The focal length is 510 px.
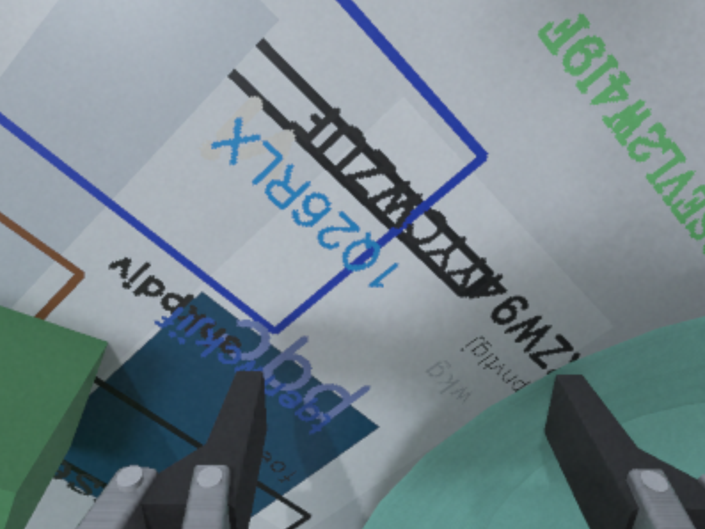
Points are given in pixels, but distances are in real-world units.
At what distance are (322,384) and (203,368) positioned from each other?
0.04 m

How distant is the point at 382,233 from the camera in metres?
0.14

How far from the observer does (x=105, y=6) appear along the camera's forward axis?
107 mm

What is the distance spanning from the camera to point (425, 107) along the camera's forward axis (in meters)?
0.12

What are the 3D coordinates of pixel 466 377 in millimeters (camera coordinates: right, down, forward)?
(36, 35, 168)

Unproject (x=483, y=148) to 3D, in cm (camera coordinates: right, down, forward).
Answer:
(3.4, -3.0, 12.8)

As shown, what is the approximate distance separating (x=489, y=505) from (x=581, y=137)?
13.3 cm

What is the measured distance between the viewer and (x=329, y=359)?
16.2cm

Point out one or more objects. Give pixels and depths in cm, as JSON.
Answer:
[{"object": "plate", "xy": [697, 410], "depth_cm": 17.3}]

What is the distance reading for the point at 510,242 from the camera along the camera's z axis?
0.14 metres

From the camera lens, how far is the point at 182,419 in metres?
0.17

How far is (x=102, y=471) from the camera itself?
0.18 m

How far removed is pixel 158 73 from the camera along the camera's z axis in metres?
0.12
